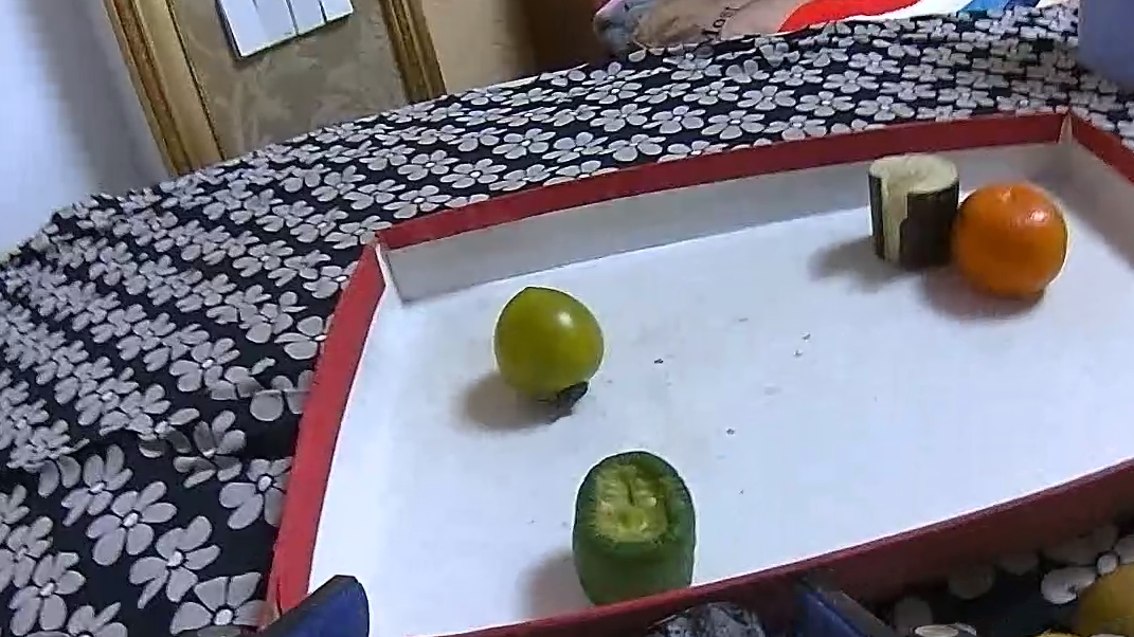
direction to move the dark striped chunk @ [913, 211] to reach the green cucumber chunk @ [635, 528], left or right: left
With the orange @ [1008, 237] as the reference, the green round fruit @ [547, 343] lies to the left in the picture.
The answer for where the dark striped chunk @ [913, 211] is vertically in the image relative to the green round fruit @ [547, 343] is up.
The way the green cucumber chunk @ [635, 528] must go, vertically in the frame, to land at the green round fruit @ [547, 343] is up.
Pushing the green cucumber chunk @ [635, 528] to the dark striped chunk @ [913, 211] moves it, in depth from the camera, farther
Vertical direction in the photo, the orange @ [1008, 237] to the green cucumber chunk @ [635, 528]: down.
